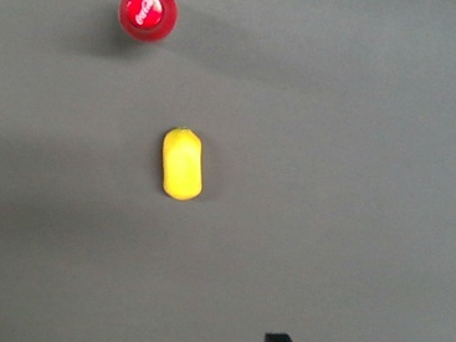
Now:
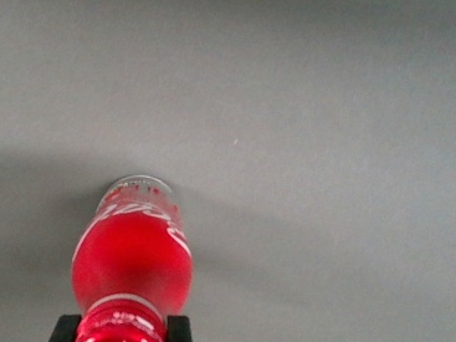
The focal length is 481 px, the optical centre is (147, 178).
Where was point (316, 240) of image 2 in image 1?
[244, 45]
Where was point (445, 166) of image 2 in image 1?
[322, 1]
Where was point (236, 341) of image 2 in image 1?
[196, 107]
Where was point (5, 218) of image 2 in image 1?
[63, 24]
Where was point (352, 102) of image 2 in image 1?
out of view
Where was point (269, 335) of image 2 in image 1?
[215, 104]
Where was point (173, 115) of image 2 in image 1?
out of view
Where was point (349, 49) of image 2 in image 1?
out of view
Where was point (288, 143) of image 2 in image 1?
out of view
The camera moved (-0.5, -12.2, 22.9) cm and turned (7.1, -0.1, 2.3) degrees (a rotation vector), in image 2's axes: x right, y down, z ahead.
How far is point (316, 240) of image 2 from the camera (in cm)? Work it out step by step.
Match in image 1: (244, 45)
Lens distortion: small
With the camera's turn undone = (244, 45) rotated by (-7.1, 0.1, -2.3) degrees = (238, 104)
Shift in y = 104 − 240 = -136 px
Pixels from centre = 104 − 178 = -74 px
Depth = (focal length × move down − pixels from centre × move ahead) / shift = (481 × (-12.2) − (-74) × 22.9) / (-136) = (-5868.2 − (-1694.6)) / (-136) = -4173.6 / (-136) = 30.7 cm
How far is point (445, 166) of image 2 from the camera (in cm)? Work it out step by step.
Match in image 1: (322, 1)
Lens distortion: small
With the camera's turn undone = (322, 1) rotated by (-7.1, 0.1, -2.3) degrees = (311, 59)
Shift in x = 311 − 445 = -134 px
Pixels from centre = 311 − 147 = 164 px
Depth = (focal length × move right − pixels from centre × move ahead) / shift = (481 × (-0.5) − 164 × 22.9) / (-134) = (-240.5 − 3755.6) / (-134) = -3996.1 / (-134) = 29.8 cm
